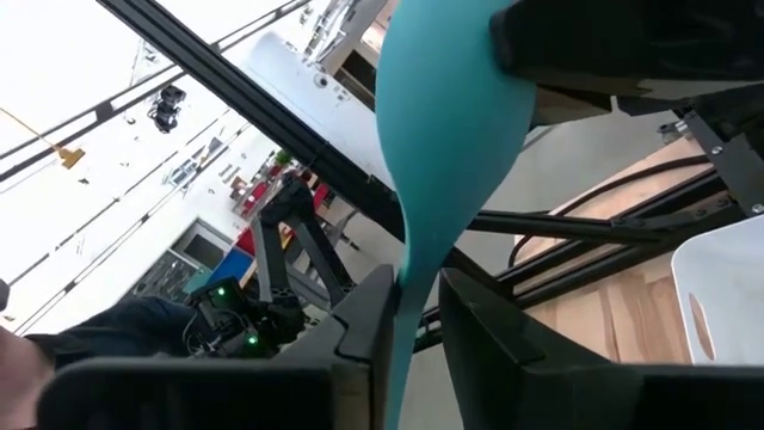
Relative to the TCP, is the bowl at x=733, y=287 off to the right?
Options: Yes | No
Yes

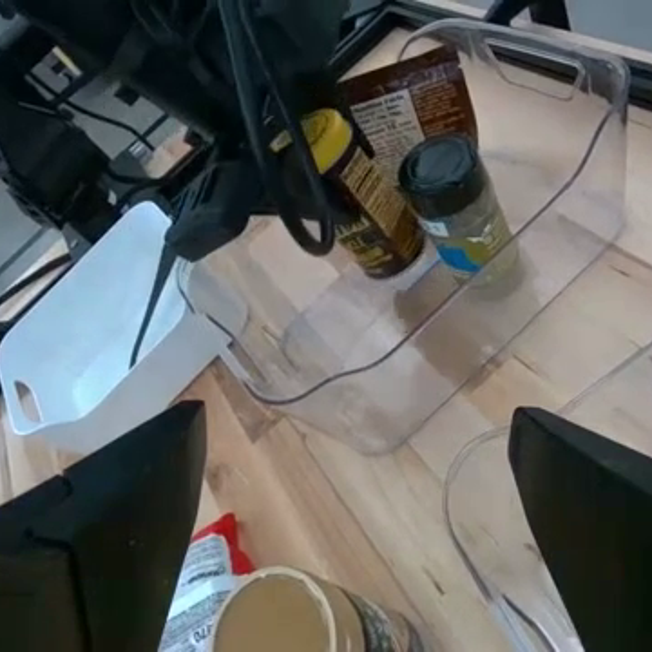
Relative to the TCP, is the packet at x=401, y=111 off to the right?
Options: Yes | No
Yes

